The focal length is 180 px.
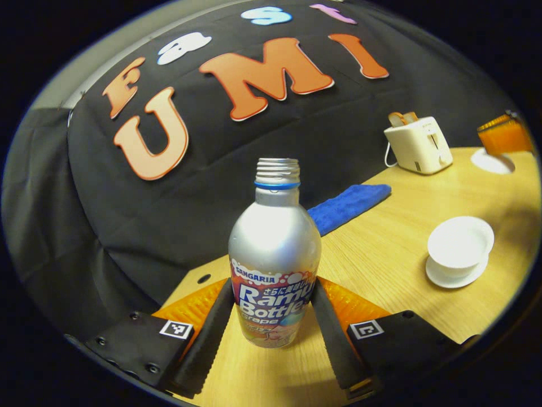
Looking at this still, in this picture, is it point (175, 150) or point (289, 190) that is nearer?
point (289, 190)

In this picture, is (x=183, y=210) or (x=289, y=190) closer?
(x=289, y=190)

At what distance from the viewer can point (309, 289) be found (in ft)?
0.353

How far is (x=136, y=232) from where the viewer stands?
1.642 ft

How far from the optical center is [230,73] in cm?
37.9

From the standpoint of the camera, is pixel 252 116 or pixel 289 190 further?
pixel 252 116

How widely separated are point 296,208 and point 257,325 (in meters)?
0.104

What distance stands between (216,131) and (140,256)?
567 millimetres

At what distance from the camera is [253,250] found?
0.094 m

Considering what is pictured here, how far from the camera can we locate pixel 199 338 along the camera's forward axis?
5.9 centimetres

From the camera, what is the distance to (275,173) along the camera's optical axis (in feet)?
0.321

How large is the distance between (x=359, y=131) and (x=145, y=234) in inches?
31.86

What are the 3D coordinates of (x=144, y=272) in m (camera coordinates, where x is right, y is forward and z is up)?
(-0.491, 0.533, -0.300)

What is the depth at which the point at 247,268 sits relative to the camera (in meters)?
0.096

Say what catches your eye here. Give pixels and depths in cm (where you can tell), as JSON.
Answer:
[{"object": "bottle", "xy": [274, 254], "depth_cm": 9.1}, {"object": "cup", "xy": [460, 242]}]

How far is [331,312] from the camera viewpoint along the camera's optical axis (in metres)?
0.085

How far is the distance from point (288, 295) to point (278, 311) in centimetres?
1.8

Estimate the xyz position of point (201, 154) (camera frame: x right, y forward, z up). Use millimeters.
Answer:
(-191, 457, 154)
